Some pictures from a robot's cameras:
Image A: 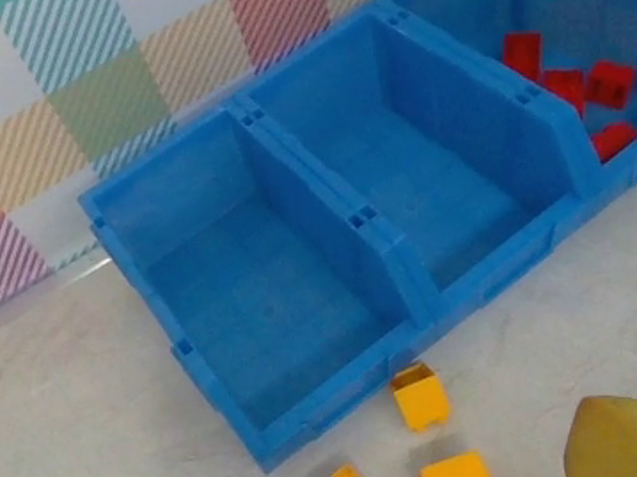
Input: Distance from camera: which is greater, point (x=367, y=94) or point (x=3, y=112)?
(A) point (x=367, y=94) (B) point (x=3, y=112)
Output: A
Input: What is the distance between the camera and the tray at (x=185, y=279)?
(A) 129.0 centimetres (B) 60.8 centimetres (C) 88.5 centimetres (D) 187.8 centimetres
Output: B
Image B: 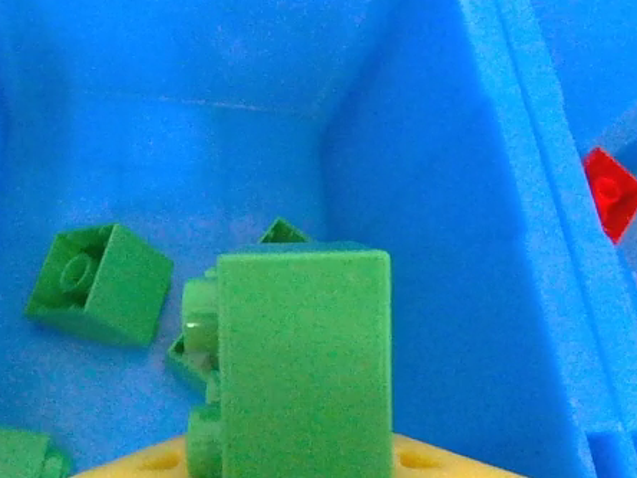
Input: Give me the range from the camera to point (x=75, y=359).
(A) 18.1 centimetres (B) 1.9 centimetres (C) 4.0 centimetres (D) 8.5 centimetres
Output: A
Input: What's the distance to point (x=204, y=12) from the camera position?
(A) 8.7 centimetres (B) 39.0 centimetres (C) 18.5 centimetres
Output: C
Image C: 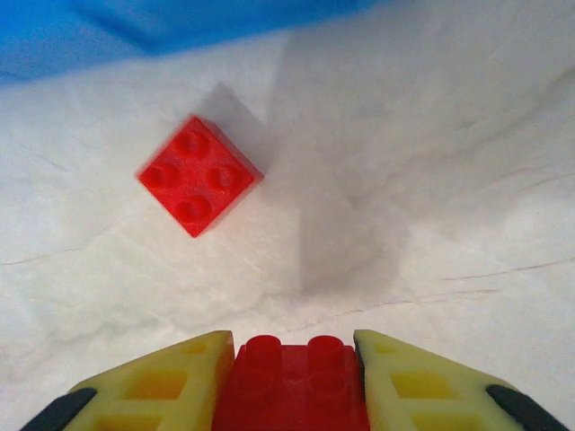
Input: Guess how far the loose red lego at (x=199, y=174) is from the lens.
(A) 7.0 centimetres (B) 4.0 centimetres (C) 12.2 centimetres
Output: C
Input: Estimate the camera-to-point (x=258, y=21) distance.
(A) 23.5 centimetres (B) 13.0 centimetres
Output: B
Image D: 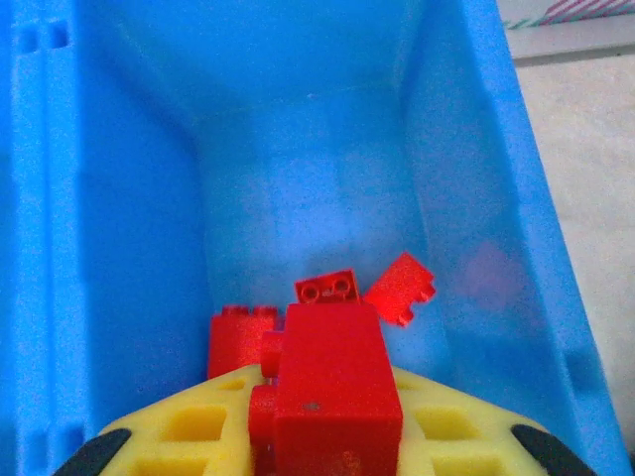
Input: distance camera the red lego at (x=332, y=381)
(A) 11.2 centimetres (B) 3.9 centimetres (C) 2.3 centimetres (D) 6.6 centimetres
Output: D
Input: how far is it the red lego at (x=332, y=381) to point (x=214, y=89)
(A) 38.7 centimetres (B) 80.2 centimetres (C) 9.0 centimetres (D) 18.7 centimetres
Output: D
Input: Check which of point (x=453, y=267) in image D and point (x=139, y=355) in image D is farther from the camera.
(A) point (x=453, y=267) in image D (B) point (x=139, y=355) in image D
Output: A
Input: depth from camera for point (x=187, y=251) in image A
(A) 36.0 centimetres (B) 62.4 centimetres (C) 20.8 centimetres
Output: B
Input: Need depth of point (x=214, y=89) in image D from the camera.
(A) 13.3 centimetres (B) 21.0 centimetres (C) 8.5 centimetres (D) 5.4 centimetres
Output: B
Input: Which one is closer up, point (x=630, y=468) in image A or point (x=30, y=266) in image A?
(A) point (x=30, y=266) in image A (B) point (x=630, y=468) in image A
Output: B
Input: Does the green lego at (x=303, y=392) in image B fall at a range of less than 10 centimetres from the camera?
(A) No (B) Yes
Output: B
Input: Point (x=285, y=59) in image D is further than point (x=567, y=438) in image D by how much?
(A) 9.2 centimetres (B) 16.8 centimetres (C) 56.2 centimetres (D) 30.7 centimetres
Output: A
